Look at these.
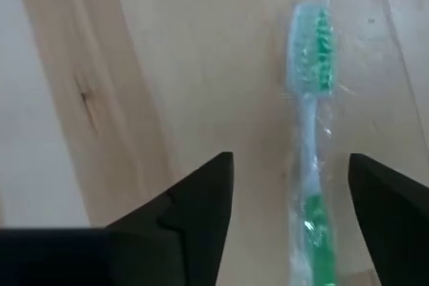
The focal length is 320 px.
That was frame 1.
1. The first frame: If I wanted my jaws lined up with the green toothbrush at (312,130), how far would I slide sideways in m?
right: 0.008 m
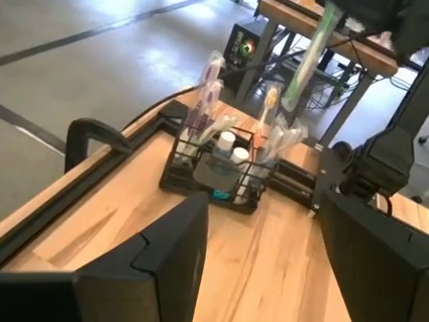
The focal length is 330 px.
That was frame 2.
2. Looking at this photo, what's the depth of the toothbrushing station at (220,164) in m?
0.451 m
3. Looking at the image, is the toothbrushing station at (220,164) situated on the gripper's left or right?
left
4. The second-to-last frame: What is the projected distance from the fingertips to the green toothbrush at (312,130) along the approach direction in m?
0.012 m
